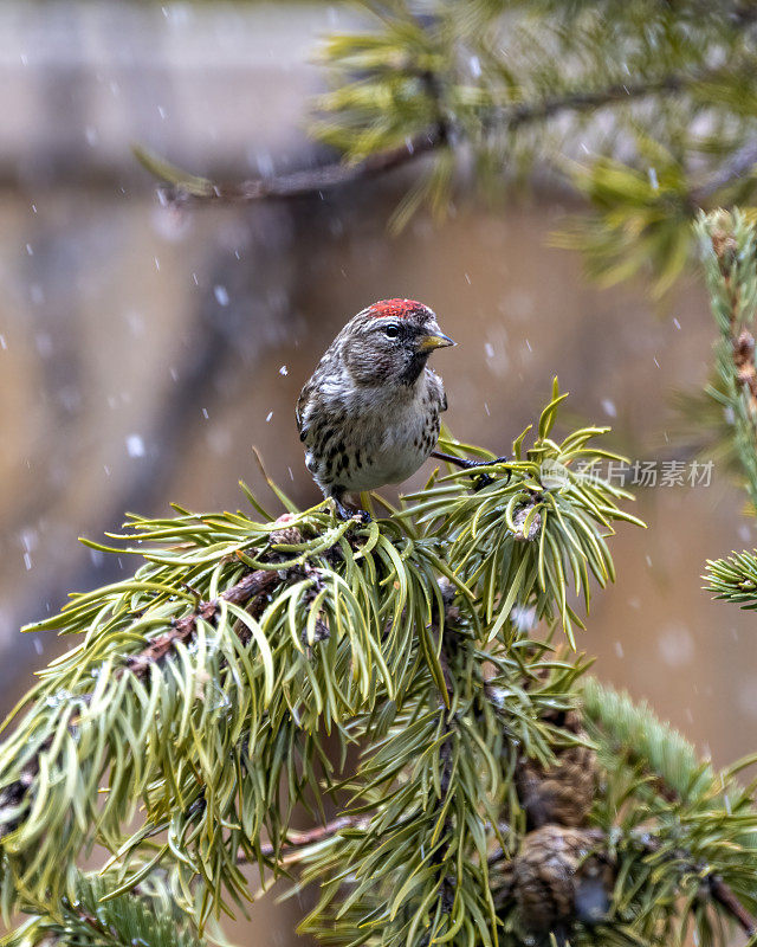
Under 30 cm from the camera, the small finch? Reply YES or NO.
NO
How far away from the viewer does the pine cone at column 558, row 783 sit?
Roughly 46.5 cm
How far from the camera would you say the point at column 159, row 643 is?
Roughly 38.4 cm
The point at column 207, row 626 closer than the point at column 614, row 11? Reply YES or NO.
YES
